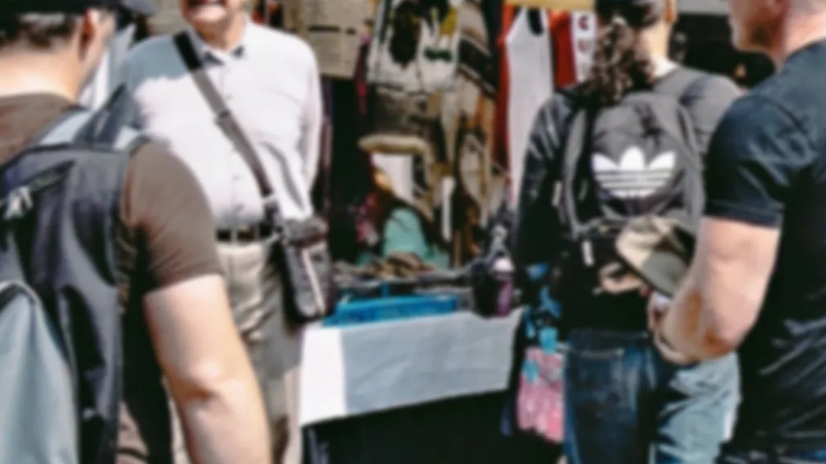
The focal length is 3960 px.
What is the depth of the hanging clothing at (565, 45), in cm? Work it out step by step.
Endpoints: (560, 11), (565, 86)
Real size ≈ 27.7 cm
Apparent size = √((565 - 560)² + (86 - 11)²) = 75 px
Distance from the camera = focal length × real size / apparent size = 3960 × 27.7 / 75 = 1462.6 cm
